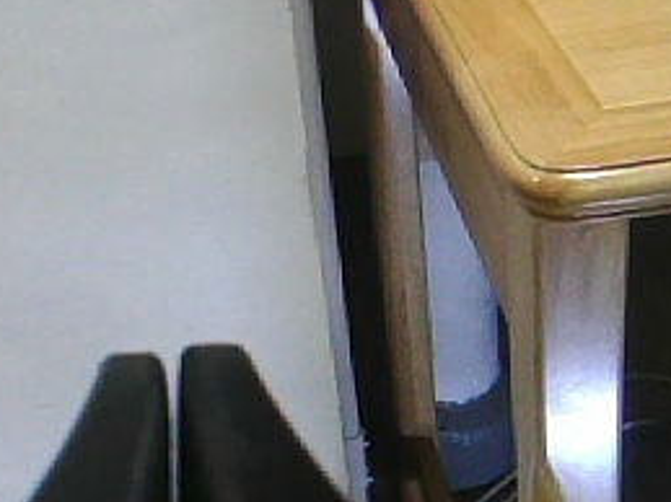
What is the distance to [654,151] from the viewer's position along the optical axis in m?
0.515

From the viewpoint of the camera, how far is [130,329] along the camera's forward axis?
882 mm

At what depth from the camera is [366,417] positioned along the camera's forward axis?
51.04 inches

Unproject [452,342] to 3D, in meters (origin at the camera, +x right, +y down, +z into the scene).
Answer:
(0.106, 0.084, 1.245)

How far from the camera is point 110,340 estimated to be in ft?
2.896

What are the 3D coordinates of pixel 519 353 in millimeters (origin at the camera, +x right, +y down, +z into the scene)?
(81, 45, 604)

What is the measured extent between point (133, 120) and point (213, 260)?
0.121 meters

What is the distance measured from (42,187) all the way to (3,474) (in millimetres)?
248

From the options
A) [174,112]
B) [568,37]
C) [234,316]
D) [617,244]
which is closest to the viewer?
[617,244]

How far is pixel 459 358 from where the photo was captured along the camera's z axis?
125.8cm

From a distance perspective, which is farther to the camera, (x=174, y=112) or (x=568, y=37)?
(x=174, y=112)

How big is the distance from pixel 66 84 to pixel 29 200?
88 millimetres

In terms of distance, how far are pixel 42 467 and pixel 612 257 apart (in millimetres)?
524

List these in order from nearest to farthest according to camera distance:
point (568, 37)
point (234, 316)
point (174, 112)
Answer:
point (568, 37)
point (174, 112)
point (234, 316)

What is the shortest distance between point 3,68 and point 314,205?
0.226 m

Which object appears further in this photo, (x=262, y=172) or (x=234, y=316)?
(x=234, y=316)

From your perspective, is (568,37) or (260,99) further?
(260,99)

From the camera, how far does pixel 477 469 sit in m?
1.348

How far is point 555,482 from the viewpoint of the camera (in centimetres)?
64.0

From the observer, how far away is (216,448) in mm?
98

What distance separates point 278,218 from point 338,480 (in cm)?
24.5

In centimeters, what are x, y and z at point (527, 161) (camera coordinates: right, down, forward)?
(7.4, -3.6, 51.8)

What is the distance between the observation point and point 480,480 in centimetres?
135.6
